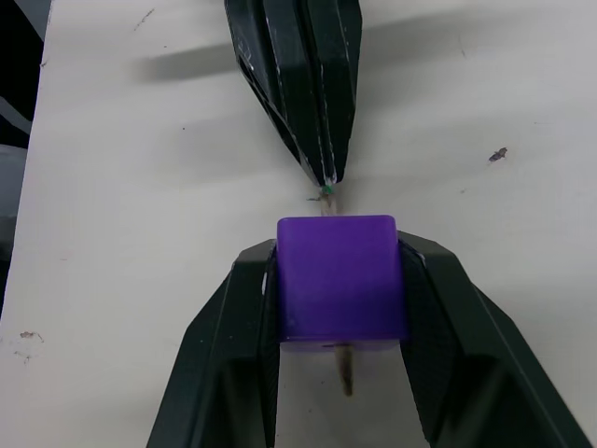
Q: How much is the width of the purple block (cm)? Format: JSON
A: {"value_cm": 2.7}
